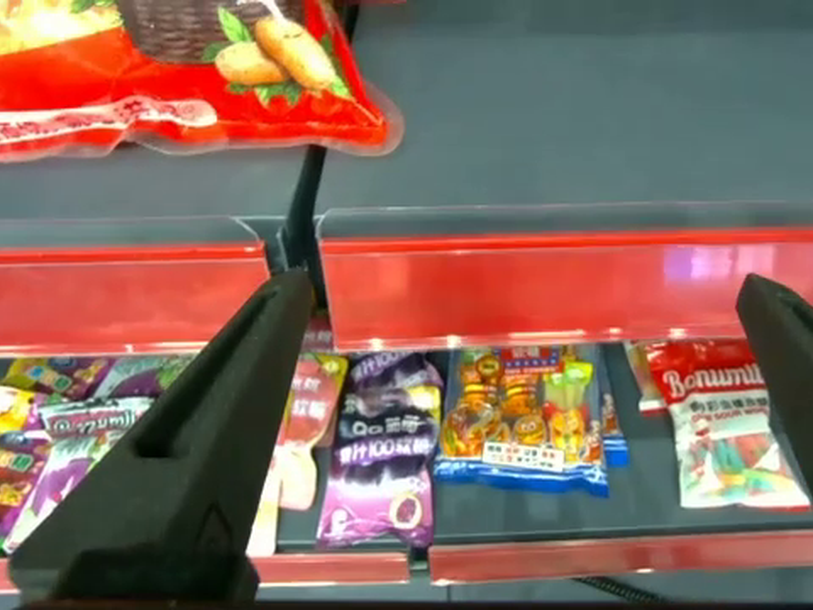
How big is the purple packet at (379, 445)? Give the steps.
Actual span ≈ 13.4 cm
Edge pixels: (374, 537), (382, 390)
Apparent span = √((382 - 374)² + (537 - 390)²) = 147 px
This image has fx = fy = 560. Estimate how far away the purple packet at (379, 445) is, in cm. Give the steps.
Distance = focal length · actual span / apparent span = 560 · 13.4 / 147 = 51.0 cm
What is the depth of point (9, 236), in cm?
16.0
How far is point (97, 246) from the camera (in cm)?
16.2
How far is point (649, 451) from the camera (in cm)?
51.3
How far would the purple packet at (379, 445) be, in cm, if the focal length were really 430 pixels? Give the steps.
Distance = focal length · actual span / apparent span = 430 · 13.4 / 147 = 39.2 cm
